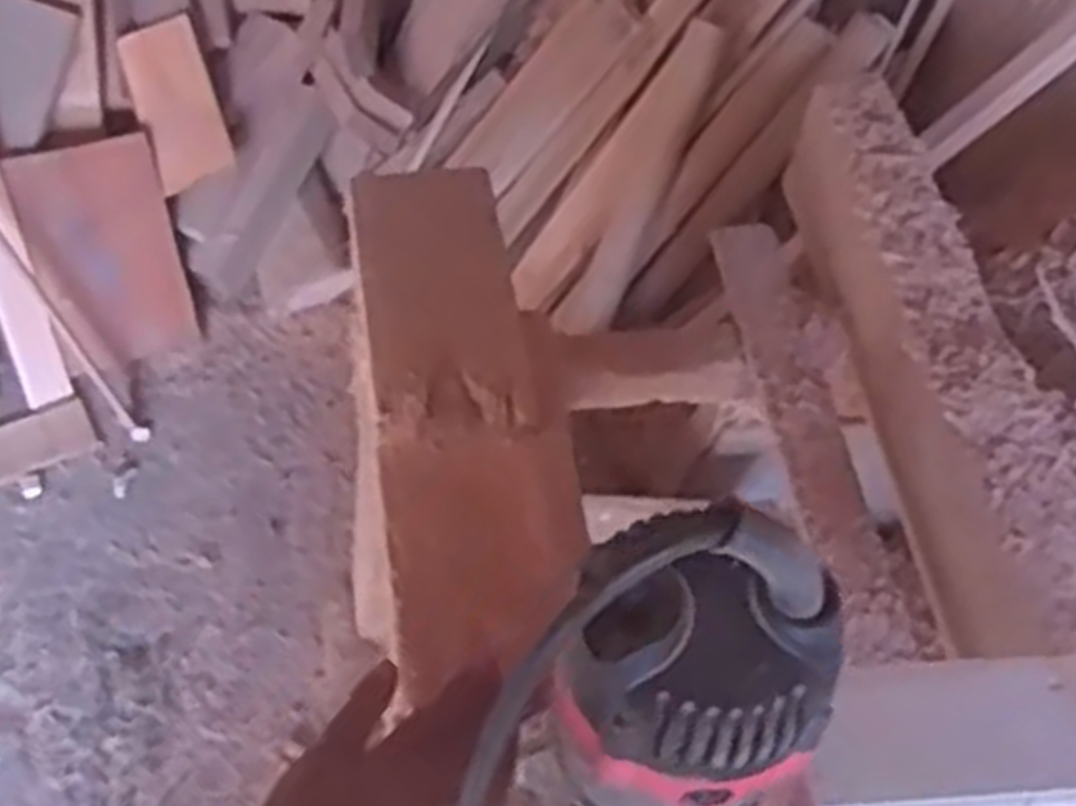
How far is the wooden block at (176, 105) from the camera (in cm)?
176.3
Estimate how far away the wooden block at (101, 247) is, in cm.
176.0
